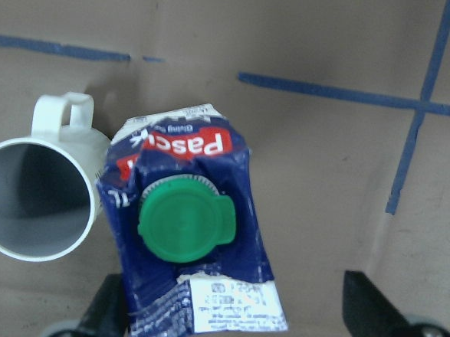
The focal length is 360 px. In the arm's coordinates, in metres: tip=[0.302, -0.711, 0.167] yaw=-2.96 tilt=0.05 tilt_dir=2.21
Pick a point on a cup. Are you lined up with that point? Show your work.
Cup: pixel (33, 202)
Spot straight below the gripper: (232, 281)
Gap right in the image ≈ -0.151 m
Gap up in the image ≈ 0.000 m
Image right, in the arm's axes = (cos(yaw), sin(yaw)) = (cos(-2.96), sin(-2.96)) = (-0.984, -0.181)
Image up, in the arm's axes = (-sin(yaw), cos(yaw)) = (0.181, -0.984)
Move = gap right × image right + gap up × image up = -0.151 × (-0.984, -0.181) + 0.000 × (0.181, -0.984) = (0.149, 0.027) m
Target = tip + move = (0.302, -0.711) + (0.149, 0.027) = (0.451, -0.684) m
Length of the move = √(0.149² + 0.027²) = 0.151 m
Lined up (within 0.02 m)? 0.151 ≥ 0.02, so no
